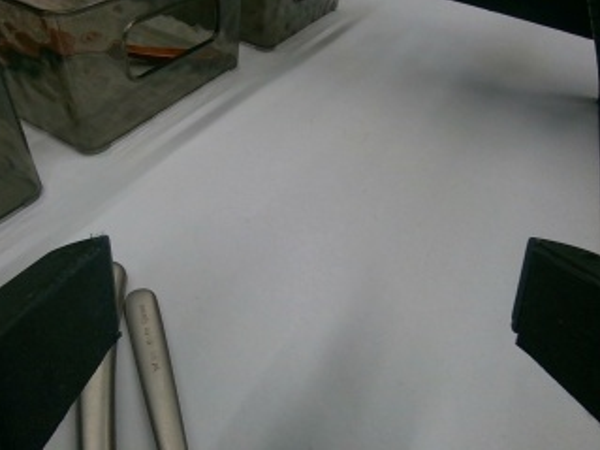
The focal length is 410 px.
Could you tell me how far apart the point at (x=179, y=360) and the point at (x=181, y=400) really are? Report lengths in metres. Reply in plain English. Straight-line distance, the point at (x=179, y=360) to the point at (x=181, y=400): 0.015 metres.
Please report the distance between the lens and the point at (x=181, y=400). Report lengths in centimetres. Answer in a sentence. The camera is separated from the point at (x=181, y=400) by 14.7 centimetres.
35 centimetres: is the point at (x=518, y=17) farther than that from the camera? yes
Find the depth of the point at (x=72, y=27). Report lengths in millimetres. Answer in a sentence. The point at (x=72, y=27) sits 176 millimetres from the camera.
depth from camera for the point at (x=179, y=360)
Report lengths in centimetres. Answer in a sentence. From the viewpoint of this photo, the point at (x=179, y=360) is 15.7 centimetres away.
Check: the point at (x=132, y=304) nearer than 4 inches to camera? no
